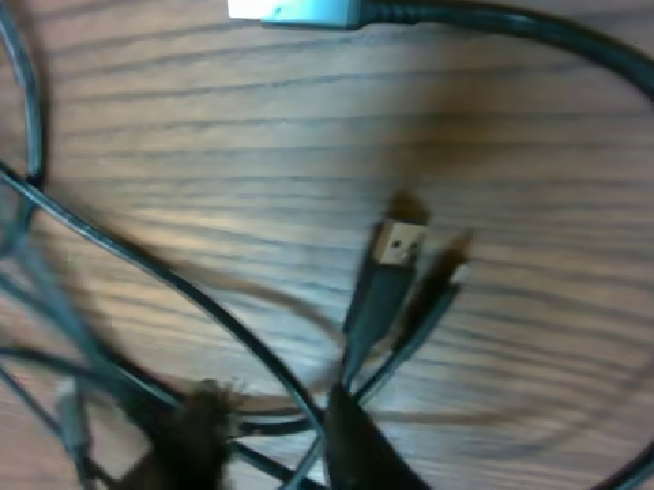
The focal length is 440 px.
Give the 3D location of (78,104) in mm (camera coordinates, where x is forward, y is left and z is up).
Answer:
(127, 76, 43)

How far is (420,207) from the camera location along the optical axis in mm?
125

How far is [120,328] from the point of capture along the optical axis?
0.166m

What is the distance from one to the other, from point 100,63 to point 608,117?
133 millimetres

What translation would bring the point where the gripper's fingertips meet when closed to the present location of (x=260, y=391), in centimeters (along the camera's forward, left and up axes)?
(7.3, 1.6, -2.2)

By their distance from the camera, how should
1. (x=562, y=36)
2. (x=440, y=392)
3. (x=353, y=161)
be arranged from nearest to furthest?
(x=562, y=36) < (x=353, y=161) < (x=440, y=392)

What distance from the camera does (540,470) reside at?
6.32 inches

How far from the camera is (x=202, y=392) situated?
17.4 centimetres

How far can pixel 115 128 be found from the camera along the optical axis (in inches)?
5.07

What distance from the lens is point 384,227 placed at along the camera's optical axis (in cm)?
12.7

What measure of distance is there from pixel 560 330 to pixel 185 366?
0.424 ft

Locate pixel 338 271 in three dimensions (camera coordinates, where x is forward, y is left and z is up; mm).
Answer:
(138, -3, -8)

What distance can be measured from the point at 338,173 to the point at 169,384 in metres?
0.114

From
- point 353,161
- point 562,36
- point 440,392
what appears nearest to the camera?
point 562,36

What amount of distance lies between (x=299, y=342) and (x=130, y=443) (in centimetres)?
11.0

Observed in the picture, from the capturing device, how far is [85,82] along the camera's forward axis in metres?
0.124

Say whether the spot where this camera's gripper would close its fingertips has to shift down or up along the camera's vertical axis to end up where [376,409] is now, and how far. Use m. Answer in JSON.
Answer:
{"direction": "down", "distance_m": 0.024}

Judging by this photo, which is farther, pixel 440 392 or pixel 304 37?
pixel 440 392

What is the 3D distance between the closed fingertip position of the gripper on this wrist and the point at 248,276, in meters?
0.058

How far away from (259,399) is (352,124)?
0.110 metres

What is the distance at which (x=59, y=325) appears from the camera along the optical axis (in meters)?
0.171

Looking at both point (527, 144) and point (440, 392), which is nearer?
point (527, 144)

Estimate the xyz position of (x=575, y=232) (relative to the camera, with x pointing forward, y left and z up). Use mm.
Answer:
(122, -64, 3)

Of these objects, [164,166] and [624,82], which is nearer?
[624,82]

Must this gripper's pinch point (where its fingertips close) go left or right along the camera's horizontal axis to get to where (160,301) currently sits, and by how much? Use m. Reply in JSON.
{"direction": "left", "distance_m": 0.051}

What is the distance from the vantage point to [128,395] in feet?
0.594

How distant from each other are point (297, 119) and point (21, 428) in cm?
21.5
